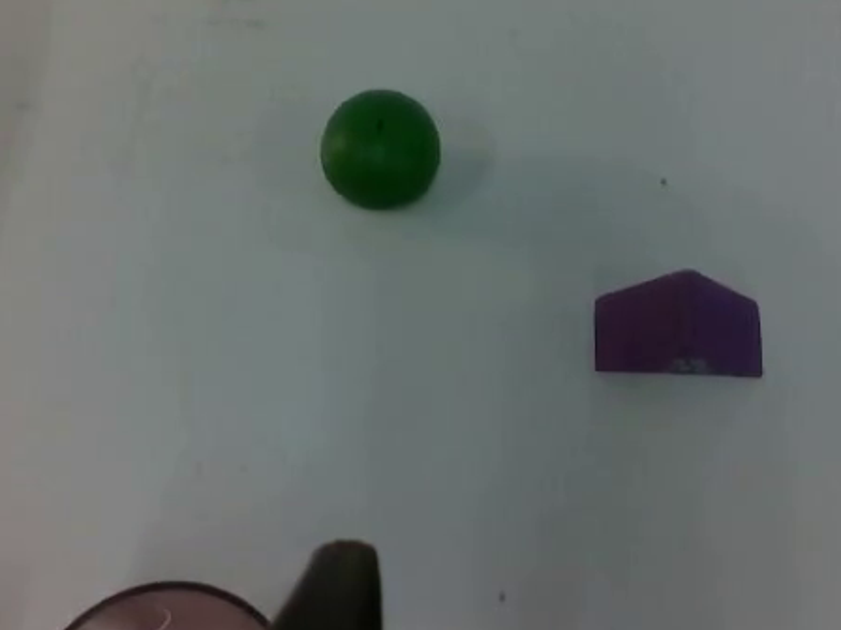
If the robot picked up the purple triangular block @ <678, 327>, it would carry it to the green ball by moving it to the left in the frame.
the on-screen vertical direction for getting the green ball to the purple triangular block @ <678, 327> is down
